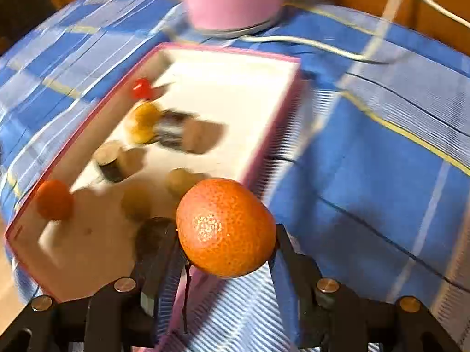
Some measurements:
What's the minimum gripper opening that fits around the tangerine located at (226, 227)? Reply in plain English.
It's about 0.034 m across.
checking depth order, the tangerine located at (226, 227) or the orange fruit located at (54, 200) nearer the camera? Reply in plain English.
Closer: the tangerine
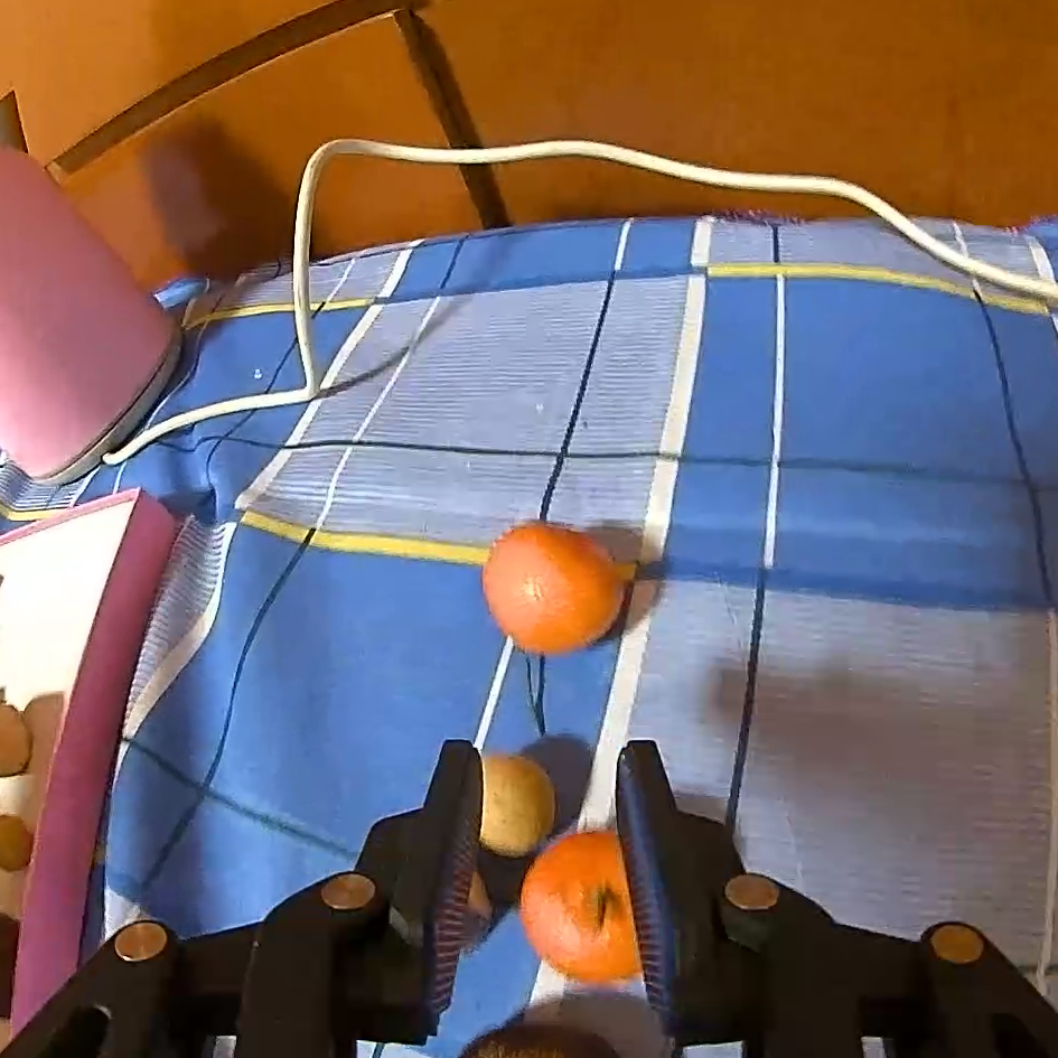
What's the minimum gripper opening that fits around the orange located at (552, 587)? Reply in plain English.
It's about 0.042 m across.
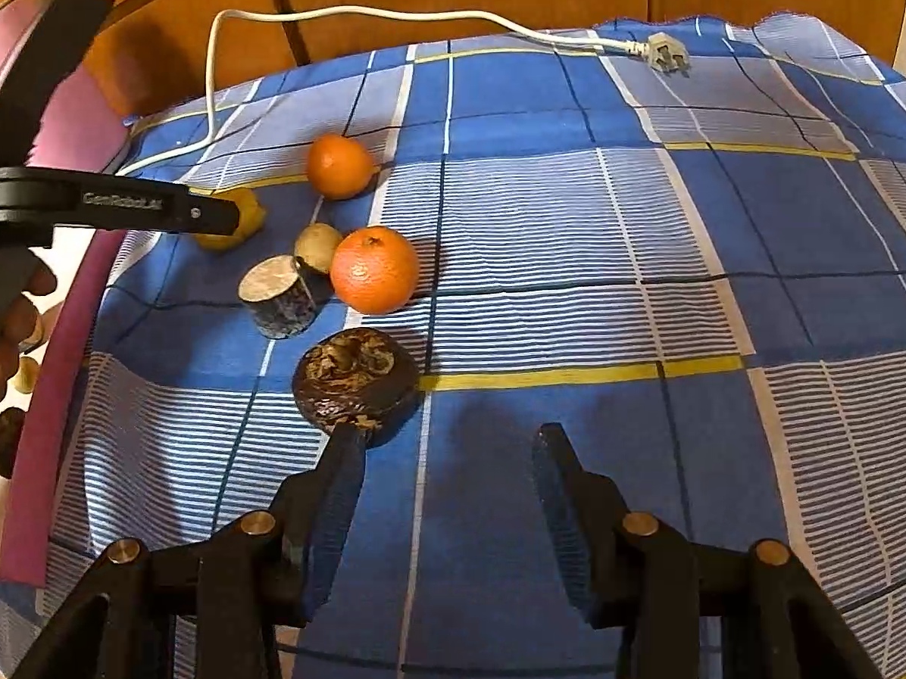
What's the minimum gripper opening that fits around the dark shrivelled fruit located at (354, 378)? Reply in plain English.
It's about 0.044 m across.
